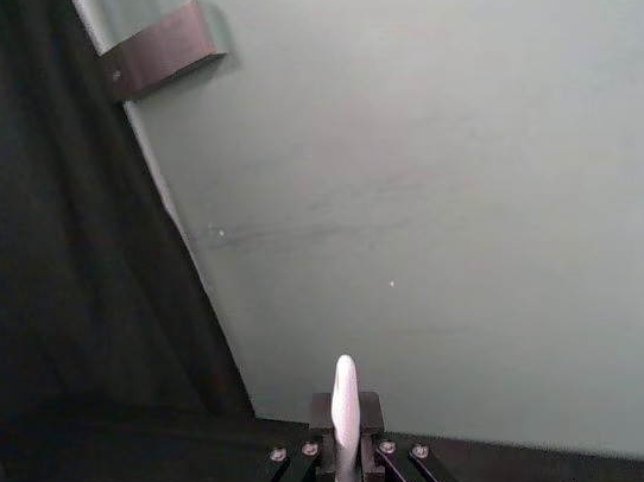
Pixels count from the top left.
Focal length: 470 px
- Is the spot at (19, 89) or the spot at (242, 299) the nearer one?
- Checking the spot at (19, 89) against the spot at (242, 299), the one with less depth is the spot at (19, 89).
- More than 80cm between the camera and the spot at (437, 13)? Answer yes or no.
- No.
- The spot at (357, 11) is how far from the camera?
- Seen from the camera, the spot at (357, 11) lies at a depth of 64.4cm.
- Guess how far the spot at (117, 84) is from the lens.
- Along the camera's viewing axis, the spot at (117, 84) is 83.9cm out.
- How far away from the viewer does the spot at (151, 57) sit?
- From the look of it, the spot at (151, 57) is 78.0cm from the camera.
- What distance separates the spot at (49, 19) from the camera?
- The camera is separated from the spot at (49, 19) by 79.7cm.
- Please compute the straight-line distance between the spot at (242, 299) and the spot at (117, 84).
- The segment joining the spot at (242, 299) and the spot at (117, 84) has a length of 47.3cm.
